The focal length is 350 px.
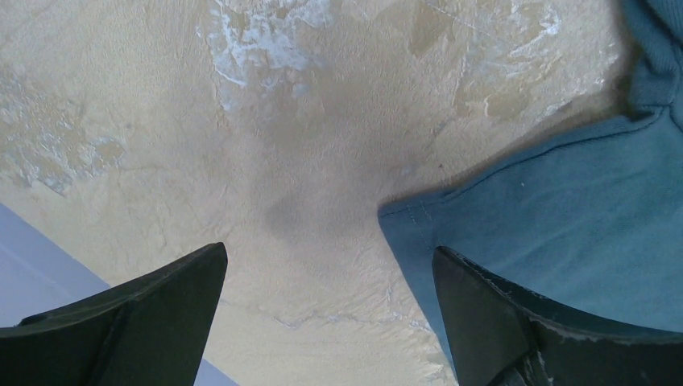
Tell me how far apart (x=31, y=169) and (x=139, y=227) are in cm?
6.7

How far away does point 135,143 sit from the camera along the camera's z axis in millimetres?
167

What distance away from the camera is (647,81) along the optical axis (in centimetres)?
10.3

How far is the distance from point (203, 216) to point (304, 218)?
0.191 ft

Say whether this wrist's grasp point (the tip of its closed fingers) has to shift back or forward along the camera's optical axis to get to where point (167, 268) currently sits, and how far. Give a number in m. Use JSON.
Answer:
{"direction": "back", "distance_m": 0.039}

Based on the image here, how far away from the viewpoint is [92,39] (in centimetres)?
14.0

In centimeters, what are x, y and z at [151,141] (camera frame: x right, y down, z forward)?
(-9.2, -2.5, 16.3)

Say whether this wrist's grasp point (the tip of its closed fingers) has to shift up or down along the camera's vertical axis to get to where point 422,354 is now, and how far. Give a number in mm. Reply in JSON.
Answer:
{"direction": "down", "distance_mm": 73}

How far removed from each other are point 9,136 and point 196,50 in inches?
5.32

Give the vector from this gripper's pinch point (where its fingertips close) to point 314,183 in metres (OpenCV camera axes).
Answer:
(-0.007, -0.029, 0.008)

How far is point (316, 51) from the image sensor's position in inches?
4.84

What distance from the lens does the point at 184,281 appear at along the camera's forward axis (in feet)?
0.36

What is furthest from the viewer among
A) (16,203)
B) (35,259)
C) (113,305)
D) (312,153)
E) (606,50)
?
(35,259)

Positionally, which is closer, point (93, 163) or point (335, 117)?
point (335, 117)

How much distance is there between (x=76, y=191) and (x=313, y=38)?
0.17m

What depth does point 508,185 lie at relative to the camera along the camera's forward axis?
0.13 meters

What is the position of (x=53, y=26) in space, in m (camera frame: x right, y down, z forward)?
(-0.119, -0.069, 0.141)

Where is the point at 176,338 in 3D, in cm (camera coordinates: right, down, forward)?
(-5.1, 4.3, 10.4)

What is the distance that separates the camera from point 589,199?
0.13m

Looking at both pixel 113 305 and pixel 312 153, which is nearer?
pixel 113 305

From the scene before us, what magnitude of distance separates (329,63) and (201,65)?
5.2 centimetres

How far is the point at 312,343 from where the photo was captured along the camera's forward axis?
0.23m

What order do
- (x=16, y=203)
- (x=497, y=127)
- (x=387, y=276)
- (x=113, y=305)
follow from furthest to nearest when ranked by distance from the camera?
(x=16, y=203)
(x=387, y=276)
(x=497, y=127)
(x=113, y=305)

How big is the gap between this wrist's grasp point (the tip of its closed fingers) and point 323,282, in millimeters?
51

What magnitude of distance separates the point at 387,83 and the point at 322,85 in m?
0.02

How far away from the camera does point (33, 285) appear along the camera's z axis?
0.24m
